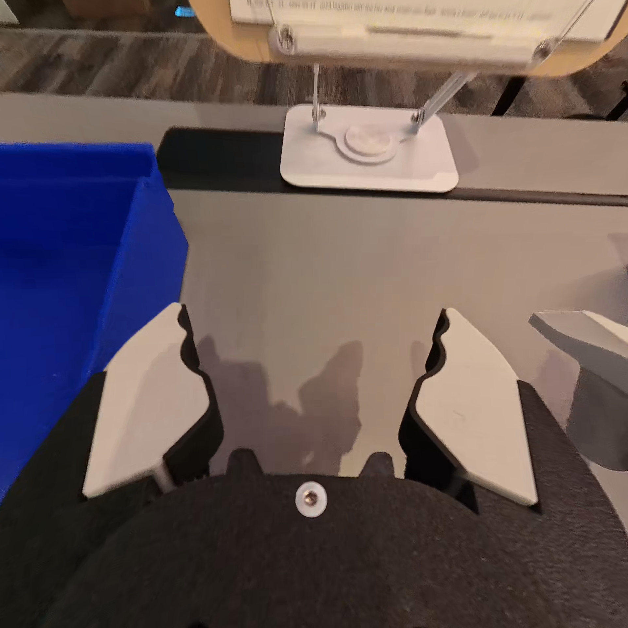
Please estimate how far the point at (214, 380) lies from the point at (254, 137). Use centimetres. Around 32.9 cm
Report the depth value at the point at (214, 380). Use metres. Around 0.228 m
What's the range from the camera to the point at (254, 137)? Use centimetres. Around 36.4 cm
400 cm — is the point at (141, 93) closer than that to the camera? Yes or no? Yes
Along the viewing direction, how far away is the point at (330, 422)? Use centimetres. Around 21.7 cm
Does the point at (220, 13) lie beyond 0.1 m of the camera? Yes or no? Yes
